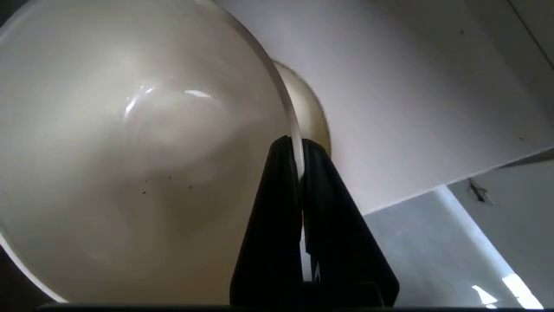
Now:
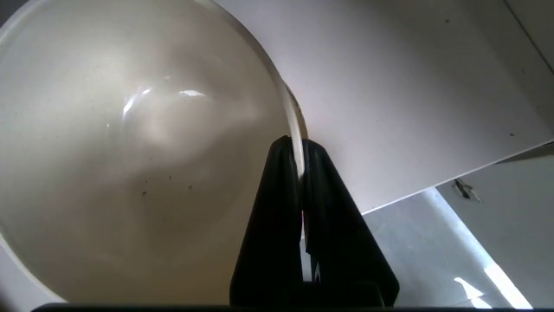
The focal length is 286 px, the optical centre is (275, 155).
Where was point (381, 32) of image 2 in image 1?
[397, 40]
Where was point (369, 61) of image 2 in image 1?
[384, 67]
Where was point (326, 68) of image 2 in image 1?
[344, 73]
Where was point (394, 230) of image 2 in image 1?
[408, 233]
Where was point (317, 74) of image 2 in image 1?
[335, 79]
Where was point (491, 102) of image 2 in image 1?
[501, 107]
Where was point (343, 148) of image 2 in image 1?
[358, 148]
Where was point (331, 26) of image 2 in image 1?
[349, 34]
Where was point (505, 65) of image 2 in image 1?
[516, 72]
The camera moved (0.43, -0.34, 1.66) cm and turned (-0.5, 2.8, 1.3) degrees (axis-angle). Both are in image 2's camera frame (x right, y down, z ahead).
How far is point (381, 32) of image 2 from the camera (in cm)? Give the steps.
Match in image 1: (397, 40)
Lens distortion: small
With the camera's turn undone = (397, 40) rotated by (0.5, -2.8, -1.3) degrees = (379, 37)
Disparity in y = 37 − 32 = 5 px, too small to triangulate
Estimated depth ≈ 19.4 cm
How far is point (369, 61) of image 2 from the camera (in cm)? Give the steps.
Match in image 1: (384, 67)
Lens distortion: small
With the camera's turn undone = (384, 67) rotated by (0.5, -2.8, -1.3) degrees = (367, 64)
Disparity in y = 64 − 61 = 3 px, too small to triangulate
Estimated depth ≈ 19.3 cm
